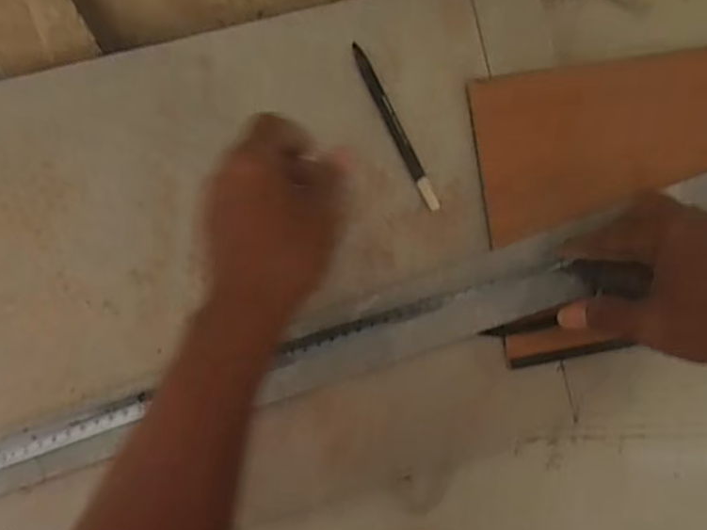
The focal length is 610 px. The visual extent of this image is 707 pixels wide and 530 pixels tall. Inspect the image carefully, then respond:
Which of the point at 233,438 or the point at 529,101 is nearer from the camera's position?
the point at 233,438

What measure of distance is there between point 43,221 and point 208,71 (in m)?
0.153

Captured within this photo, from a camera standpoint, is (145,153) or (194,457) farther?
(145,153)

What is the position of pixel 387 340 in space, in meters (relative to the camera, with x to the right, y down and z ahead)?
(0.024, 0.055, 0.426)

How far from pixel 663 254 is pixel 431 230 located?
0.157m

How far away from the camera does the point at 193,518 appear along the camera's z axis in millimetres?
269

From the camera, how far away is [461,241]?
439 mm

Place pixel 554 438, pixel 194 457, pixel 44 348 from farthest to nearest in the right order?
pixel 554 438, pixel 44 348, pixel 194 457

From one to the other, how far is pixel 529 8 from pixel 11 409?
46.3cm

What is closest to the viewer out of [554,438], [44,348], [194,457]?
[194,457]

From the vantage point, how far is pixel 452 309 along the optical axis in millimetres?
425

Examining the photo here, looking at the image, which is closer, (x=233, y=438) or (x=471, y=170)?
(x=233, y=438)

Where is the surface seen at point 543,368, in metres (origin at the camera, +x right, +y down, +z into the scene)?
(0.143, 0.079, 0.448)

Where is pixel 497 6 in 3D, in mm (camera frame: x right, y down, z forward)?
(105, -187, 451)

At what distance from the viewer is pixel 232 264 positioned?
0.313 meters

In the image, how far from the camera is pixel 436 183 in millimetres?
443

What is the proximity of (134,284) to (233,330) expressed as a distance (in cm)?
15.6

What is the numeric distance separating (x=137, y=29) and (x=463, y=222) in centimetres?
26.9

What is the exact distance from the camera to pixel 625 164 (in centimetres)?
45.1

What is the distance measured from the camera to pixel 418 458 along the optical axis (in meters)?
0.465

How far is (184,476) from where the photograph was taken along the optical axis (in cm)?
27.2

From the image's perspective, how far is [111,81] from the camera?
0.421 m

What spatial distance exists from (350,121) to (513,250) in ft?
0.486
